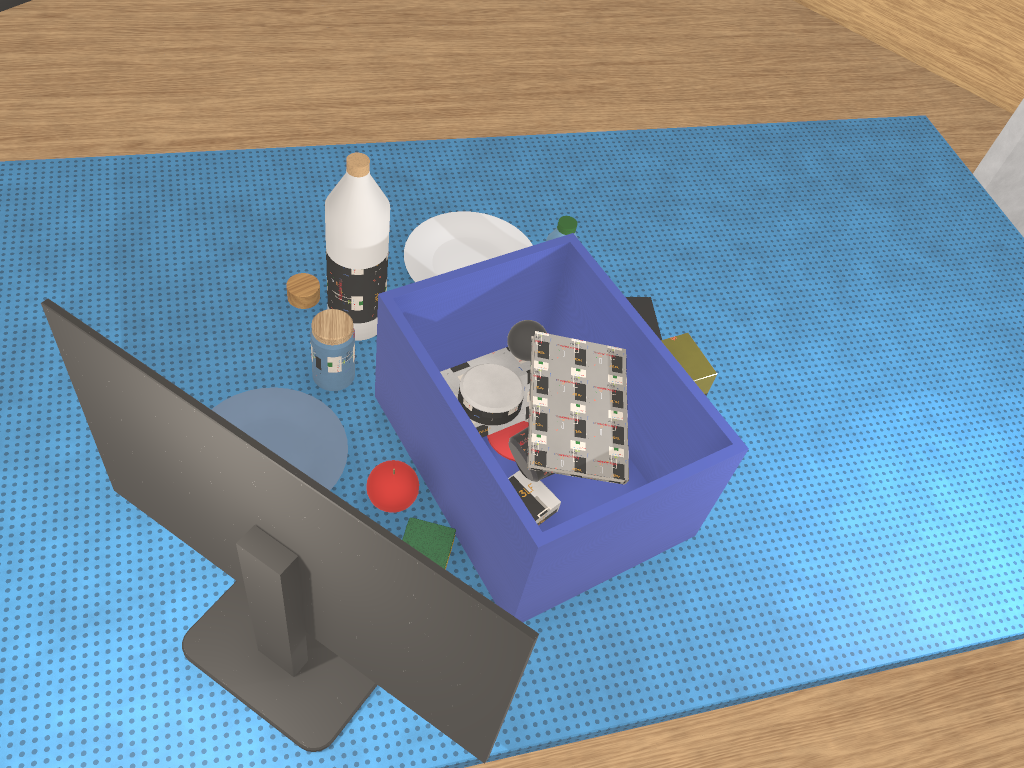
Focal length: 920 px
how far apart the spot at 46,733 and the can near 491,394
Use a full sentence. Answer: The segment joining the spot at 46,733 and the can near 491,394 has a length of 63.5 cm.
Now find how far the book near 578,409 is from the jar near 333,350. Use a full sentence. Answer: The jar near 333,350 and the book near 578,409 sit about 35.8 cm from each other.
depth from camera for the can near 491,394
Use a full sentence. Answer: From the lens, the can near 491,394 is about 118.8 cm away.
